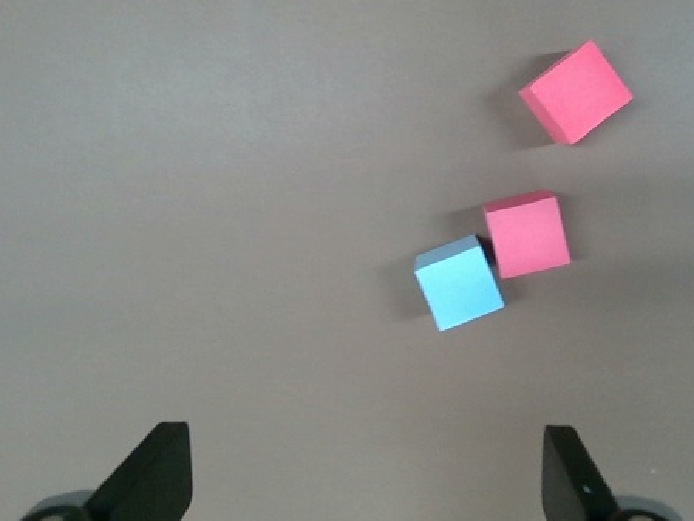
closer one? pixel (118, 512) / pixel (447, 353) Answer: pixel (118, 512)
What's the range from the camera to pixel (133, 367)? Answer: approx. 63.3cm
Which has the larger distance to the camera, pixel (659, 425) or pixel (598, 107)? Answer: pixel (659, 425)
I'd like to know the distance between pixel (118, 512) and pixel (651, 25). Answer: approx. 55.9cm
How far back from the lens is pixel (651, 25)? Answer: approx. 50.3cm
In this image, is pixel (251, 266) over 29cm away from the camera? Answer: yes
